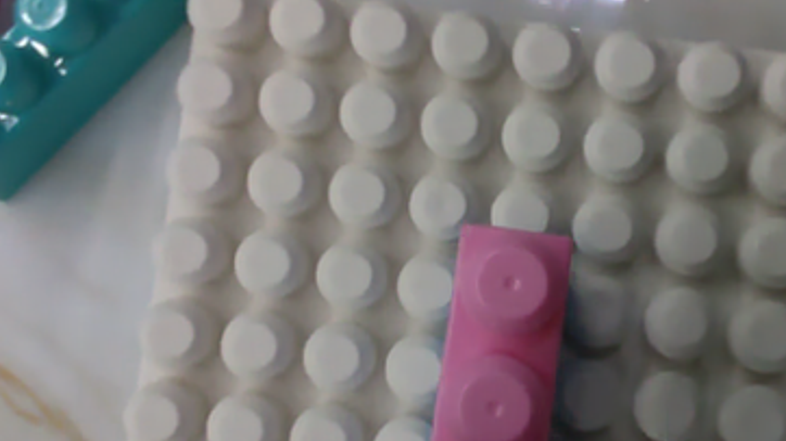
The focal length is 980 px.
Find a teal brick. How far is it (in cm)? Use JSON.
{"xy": [98, 16], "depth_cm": 37.6}
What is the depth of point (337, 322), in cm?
37.7
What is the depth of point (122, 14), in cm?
38.0
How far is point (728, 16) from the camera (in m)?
0.411
